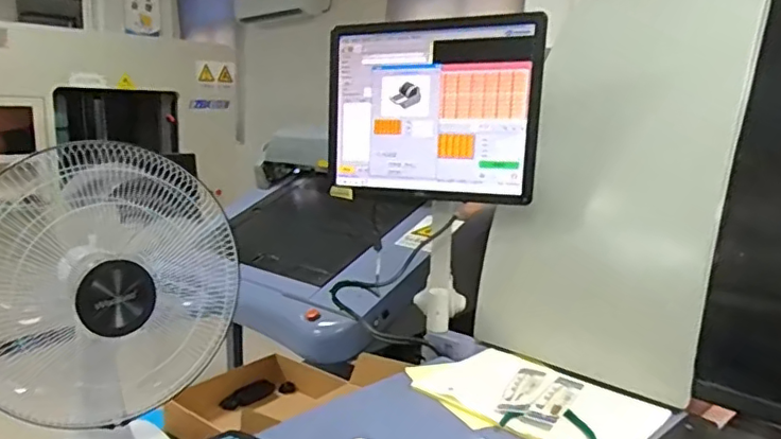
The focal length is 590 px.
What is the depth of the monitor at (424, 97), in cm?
108.1
